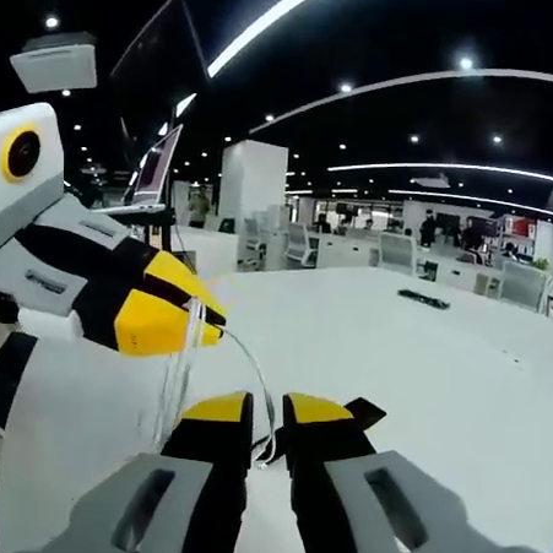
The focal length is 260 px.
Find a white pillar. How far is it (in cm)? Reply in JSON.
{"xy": [254, 167], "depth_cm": 445.5}
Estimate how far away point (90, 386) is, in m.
0.196
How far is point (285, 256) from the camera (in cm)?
376.4
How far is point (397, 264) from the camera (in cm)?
227.1
